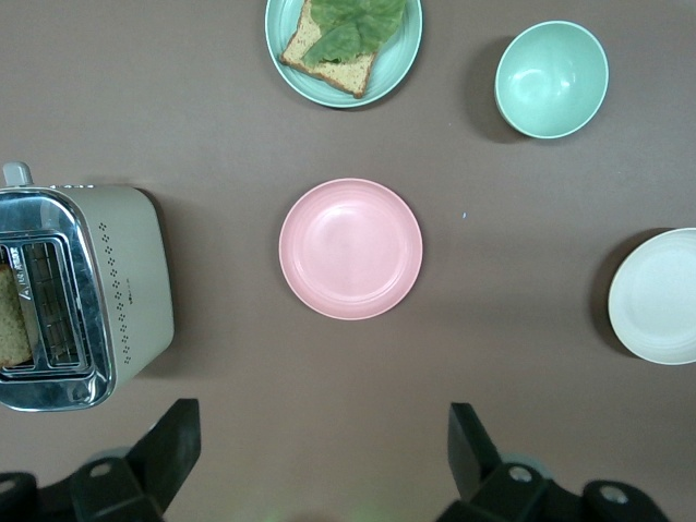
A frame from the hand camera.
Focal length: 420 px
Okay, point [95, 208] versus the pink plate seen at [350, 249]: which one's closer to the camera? That's point [95, 208].
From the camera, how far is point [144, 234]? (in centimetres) I'd estimate 55 centimetres.
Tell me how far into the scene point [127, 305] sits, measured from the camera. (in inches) Its depth is about 20 inches.
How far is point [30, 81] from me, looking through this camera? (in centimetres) Maybe 58 centimetres.
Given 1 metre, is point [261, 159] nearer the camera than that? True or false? True.
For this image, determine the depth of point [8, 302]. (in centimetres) Approximately 44 centimetres.
